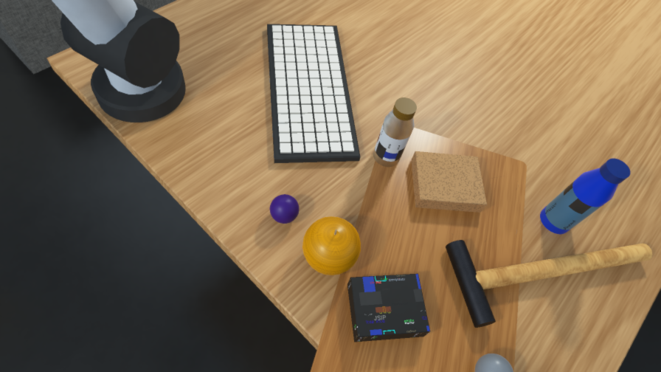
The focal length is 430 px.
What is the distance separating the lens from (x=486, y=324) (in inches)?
21.37

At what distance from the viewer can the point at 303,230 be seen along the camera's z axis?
0.594m

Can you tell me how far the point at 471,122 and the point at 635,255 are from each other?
0.307 meters

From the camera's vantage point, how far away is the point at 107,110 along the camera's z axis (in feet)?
2.105

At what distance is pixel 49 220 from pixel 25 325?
0.301m

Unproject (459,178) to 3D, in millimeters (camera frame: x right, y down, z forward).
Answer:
(191, -11, 641)

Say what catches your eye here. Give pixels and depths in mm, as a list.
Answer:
- hammer (529,272): 573 mm
- ball (284,209): 566 mm
- bottle (583,196): 565 mm

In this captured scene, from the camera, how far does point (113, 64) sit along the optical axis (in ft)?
1.844

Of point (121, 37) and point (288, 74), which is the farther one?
point (288, 74)

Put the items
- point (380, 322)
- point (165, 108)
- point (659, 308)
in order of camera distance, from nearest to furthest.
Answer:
point (380, 322), point (165, 108), point (659, 308)

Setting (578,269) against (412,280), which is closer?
(412,280)

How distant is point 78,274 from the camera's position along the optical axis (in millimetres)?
1184

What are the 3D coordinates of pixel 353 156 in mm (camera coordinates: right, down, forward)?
(35, -45, 654)

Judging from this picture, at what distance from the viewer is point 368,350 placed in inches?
20.49

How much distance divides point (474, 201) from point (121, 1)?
0.530 m

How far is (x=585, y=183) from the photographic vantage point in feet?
1.840

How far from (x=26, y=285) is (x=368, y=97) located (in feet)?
3.454

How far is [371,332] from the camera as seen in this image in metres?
0.504
